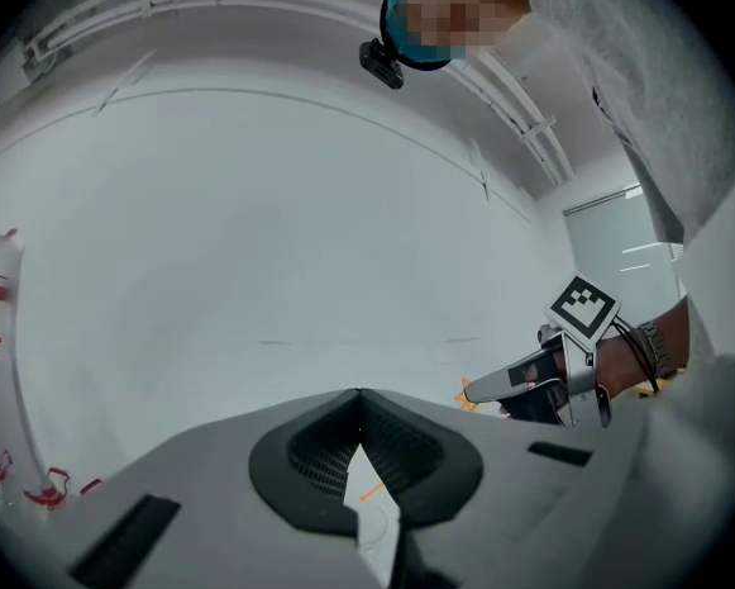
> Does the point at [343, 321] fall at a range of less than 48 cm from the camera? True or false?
false
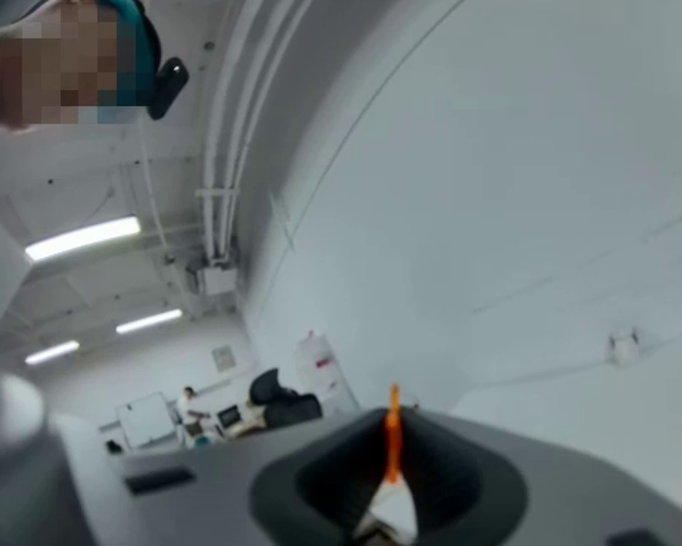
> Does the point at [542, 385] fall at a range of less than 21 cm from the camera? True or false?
false
